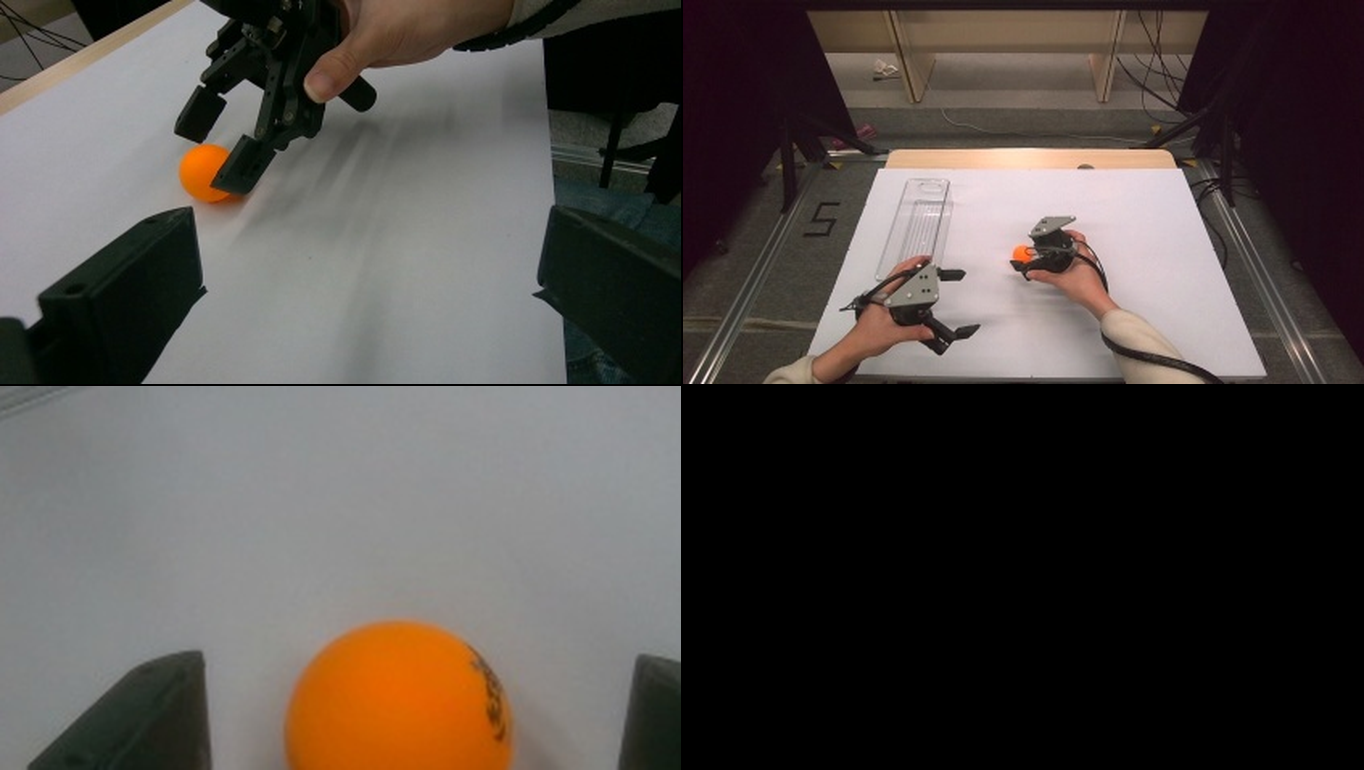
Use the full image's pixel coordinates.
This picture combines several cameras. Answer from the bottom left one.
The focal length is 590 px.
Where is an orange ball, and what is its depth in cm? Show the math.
Location: (401, 733)
Endpoints: (285, 737), (512, 737)
Span in pixels = 512 - 285 = 227 px
Actual span ≈ 3.8 cm
Distance = focal length × actual span / span in pixels = 590 × 3.8 / 227 = 9.9 cm
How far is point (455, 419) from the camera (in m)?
0.187
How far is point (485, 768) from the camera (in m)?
0.095
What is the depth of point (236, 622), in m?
0.148
